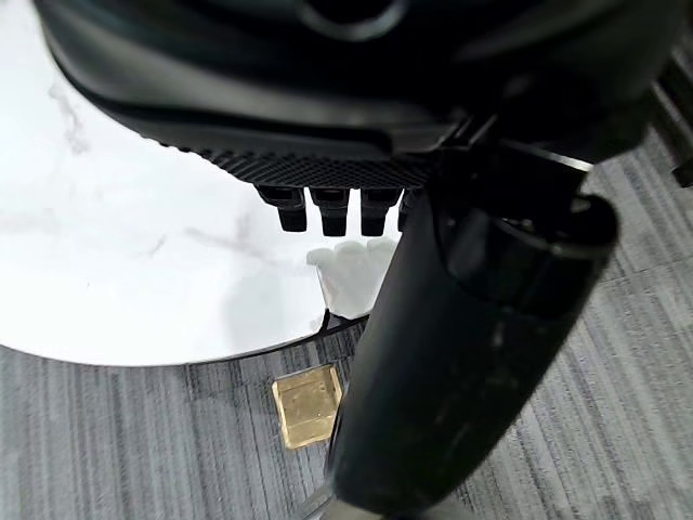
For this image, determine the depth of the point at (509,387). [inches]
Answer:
2.4 inches
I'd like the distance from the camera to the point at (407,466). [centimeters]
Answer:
7.7 centimeters
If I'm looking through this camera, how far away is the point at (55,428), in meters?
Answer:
0.753 meters
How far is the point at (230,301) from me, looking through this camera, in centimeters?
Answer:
23.7 centimeters
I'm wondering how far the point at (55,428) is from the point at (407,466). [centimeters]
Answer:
103.4 centimeters
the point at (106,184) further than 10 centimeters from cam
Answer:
Yes
